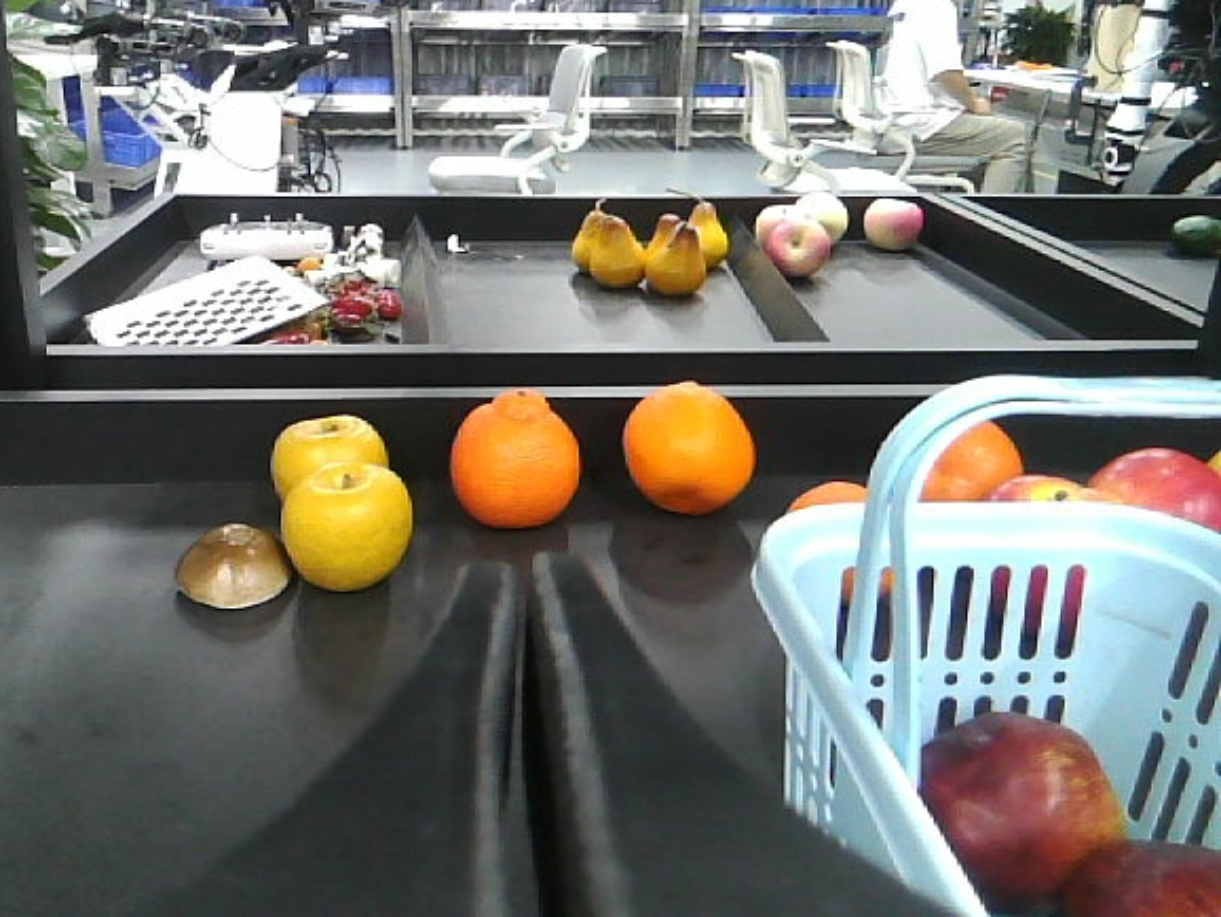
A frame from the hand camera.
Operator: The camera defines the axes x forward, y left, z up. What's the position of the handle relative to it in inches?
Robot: (12.1, -5.0, -0.4)
